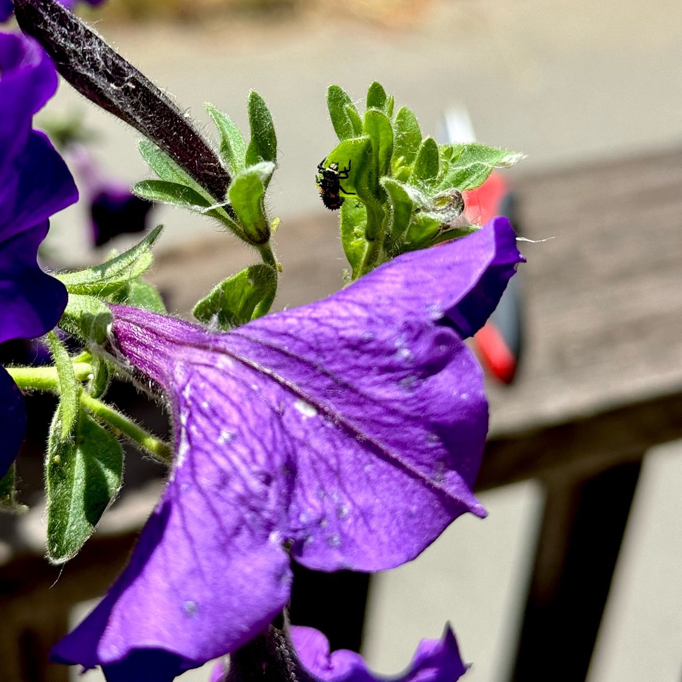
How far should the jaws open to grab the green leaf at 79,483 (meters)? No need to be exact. It measures about 0.01 meters.
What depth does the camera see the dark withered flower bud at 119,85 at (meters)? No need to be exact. 0.21 meters or so.
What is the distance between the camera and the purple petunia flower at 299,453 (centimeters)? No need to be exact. Roughly 19 centimeters.
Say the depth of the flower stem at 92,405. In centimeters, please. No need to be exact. It's roughly 21 centimeters from the lens.
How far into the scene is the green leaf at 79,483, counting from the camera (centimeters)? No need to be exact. Roughly 20 centimeters from the viewpoint.
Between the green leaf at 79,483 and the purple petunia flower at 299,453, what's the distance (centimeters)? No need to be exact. I get 3 centimeters.
